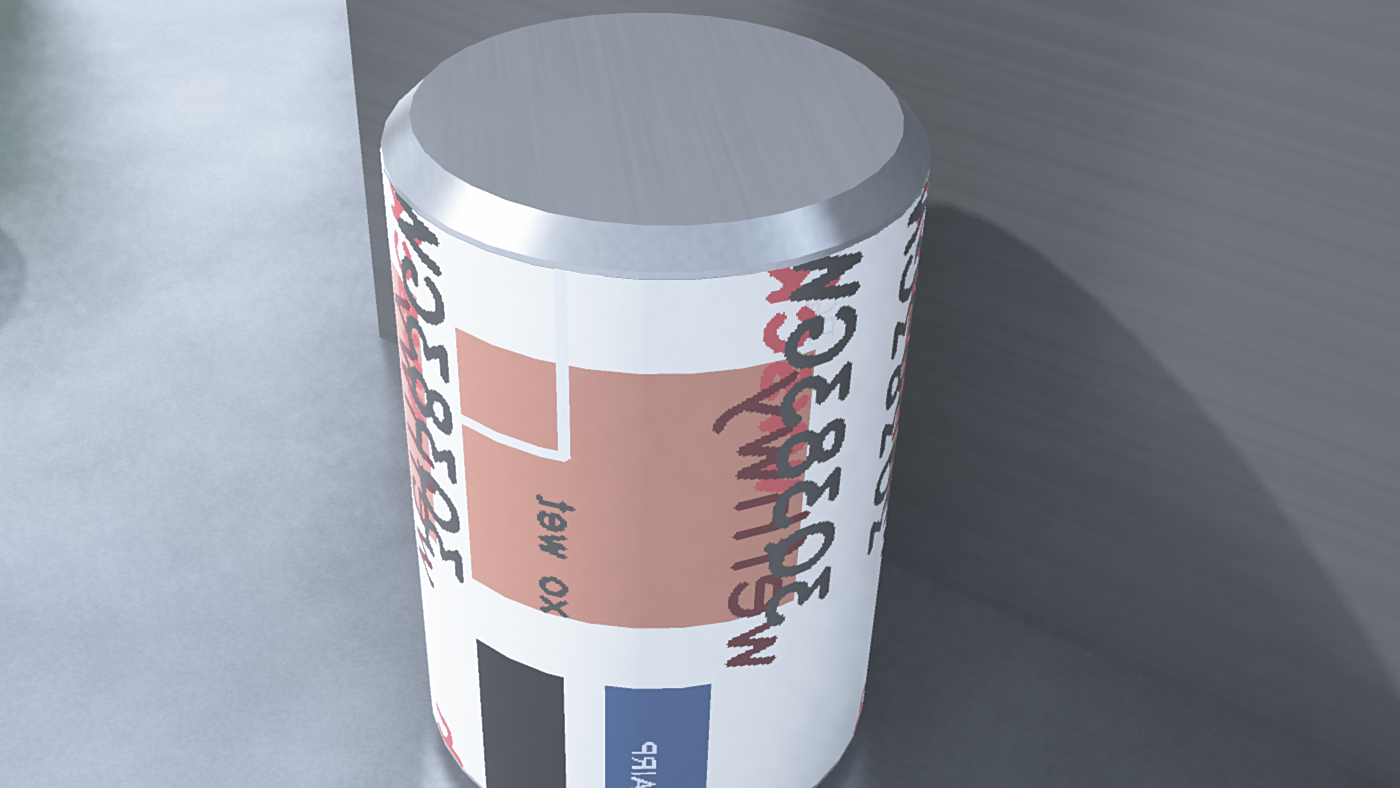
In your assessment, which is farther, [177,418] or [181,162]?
[181,162]

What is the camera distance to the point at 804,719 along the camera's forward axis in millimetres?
242

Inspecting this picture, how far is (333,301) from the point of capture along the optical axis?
1.239 feet

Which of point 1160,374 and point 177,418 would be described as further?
point 177,418

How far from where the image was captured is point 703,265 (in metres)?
0.187

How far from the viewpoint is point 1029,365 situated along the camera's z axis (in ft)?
0.874

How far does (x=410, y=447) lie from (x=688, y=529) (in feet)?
0.156

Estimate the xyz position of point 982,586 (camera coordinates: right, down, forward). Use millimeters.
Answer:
(52, 36, 296)

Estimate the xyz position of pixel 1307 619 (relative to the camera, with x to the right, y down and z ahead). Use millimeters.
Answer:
(98, 37, 258)

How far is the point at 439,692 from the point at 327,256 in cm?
17.1

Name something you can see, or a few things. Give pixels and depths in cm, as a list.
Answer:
- can (651, 393): 19.6 cm

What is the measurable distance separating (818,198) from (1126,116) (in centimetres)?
6.6

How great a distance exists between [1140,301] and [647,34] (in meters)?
0.087

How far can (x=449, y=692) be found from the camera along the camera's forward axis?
0.249 m

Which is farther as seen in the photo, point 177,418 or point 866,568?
point 177,418

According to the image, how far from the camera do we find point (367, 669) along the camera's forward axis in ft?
0.916

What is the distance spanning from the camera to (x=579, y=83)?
0.219m

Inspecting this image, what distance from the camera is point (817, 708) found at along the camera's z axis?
0.243 m
